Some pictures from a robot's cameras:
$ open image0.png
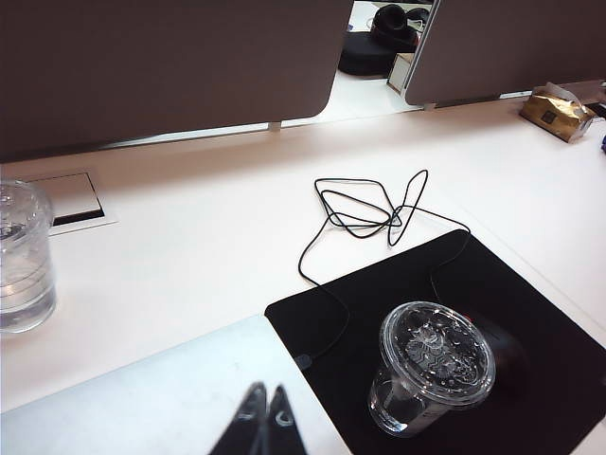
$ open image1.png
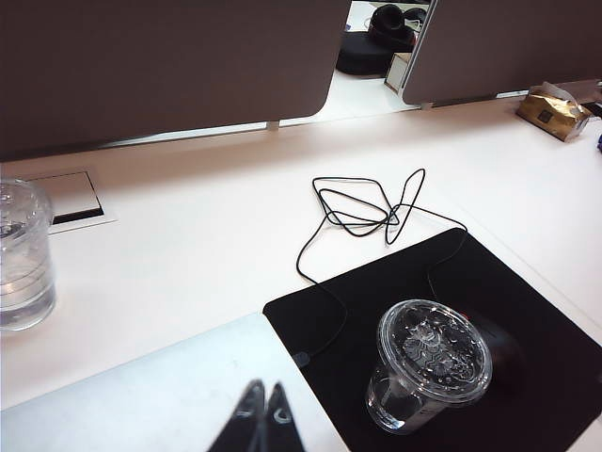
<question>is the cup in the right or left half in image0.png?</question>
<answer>right</answer>
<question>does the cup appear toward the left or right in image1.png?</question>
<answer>right</answer>
